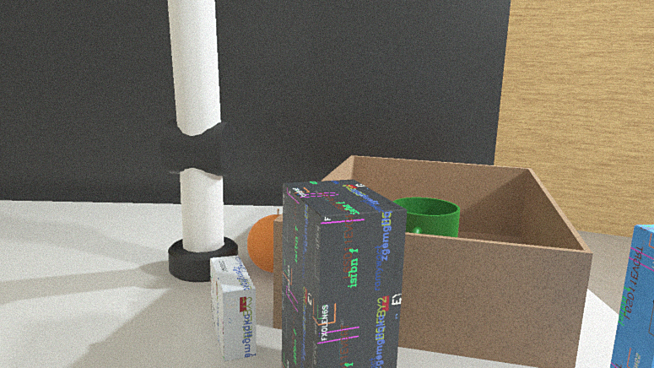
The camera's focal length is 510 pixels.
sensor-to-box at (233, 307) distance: 18.7 in
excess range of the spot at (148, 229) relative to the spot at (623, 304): 19.7 in
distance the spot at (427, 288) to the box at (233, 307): 7.3 in
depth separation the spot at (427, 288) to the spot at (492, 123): 21.6 in
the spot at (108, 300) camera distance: 23.7 in
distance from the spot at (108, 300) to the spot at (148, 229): 10.3 in
